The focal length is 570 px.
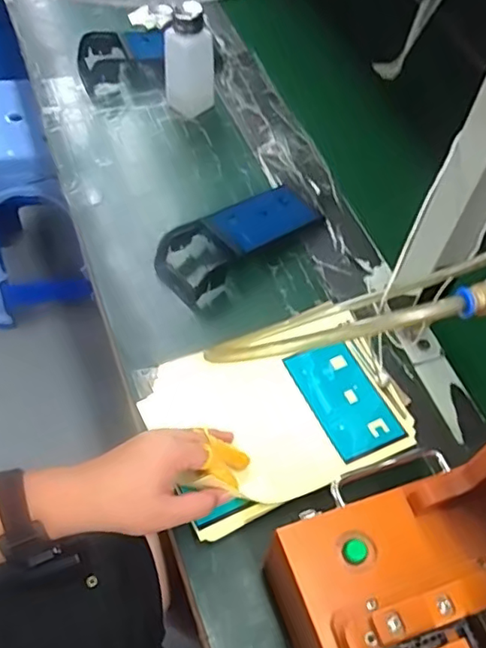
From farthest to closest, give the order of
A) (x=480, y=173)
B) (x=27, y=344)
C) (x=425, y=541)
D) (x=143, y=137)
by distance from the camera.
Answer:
1. (x=27, y=344)
2. (x=143, y=137)
3. (x=480, y=173)
4. (x=425, y=541)

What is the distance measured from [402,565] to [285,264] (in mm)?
411

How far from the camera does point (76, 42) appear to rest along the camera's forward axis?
0.919 meters

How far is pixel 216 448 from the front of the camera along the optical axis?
49.0cm

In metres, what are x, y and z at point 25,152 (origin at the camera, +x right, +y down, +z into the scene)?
(-0.441, -0.334, 1.187)

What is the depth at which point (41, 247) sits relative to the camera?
1731 mm

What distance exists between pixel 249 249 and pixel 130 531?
0.360m

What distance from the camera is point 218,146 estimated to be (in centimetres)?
83.1

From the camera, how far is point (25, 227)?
1.691 meters

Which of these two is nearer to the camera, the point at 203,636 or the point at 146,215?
the point at 203,636

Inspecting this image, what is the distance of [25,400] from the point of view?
152.4 cm

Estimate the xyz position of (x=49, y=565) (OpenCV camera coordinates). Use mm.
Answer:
(-160, 200, 442)

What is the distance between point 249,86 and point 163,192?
0.244 metres

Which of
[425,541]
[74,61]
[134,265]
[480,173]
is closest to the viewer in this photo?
[425,541]

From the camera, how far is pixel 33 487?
0.423 metres

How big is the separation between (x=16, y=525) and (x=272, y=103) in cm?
69.6

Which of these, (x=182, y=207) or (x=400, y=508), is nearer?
(x=400, y=508)

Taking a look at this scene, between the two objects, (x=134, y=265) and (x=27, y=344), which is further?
(x=27, y=344)

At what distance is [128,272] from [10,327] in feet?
2.971

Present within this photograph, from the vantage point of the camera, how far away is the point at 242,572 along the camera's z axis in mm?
487

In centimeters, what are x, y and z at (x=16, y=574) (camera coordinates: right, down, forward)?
(-18.6, 20.6, 43.8)

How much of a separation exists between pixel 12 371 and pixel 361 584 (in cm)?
132.9

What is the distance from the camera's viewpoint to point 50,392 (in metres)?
1.528
